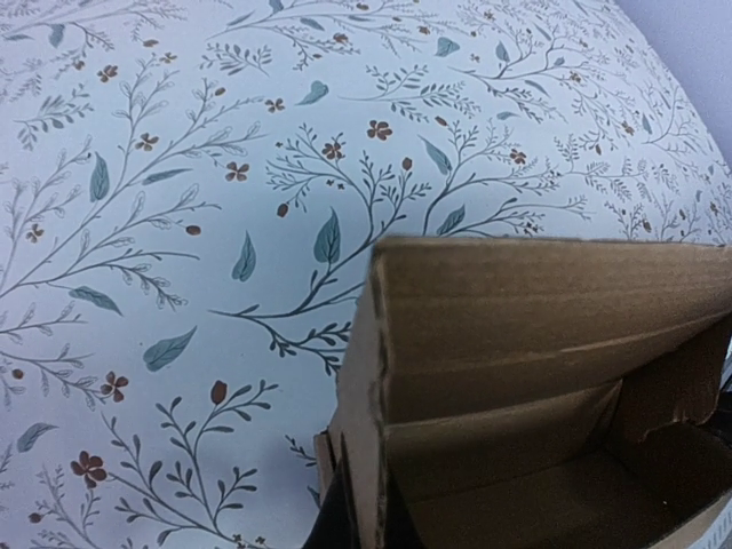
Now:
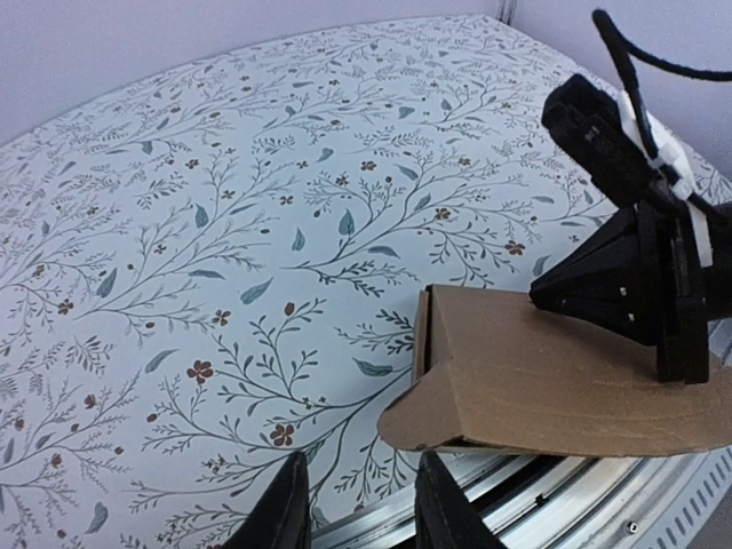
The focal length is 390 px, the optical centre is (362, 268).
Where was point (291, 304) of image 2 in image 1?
[221, 385]
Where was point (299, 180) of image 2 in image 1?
[264, 134]
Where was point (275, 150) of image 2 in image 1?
[237, 68]
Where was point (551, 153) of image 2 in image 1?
[620, 171]
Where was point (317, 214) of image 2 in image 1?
[283, 210]
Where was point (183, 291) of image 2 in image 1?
[61, 323]
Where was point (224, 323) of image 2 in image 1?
[119, 397]
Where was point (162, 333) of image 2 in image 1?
[34, 393]
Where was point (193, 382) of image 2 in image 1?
[81, 483]
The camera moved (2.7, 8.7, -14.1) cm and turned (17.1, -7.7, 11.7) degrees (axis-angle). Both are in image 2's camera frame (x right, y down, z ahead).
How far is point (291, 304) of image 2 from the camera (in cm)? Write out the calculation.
In image 1: (221, 385)
Lens distortion: too large to triangulate
Depth by eye ≈ 29.4 cm
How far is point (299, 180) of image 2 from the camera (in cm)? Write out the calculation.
In image 1: (264, 134)
Lens distortion: too large to triangulate
Depth by eye ≈ 37.9 cm
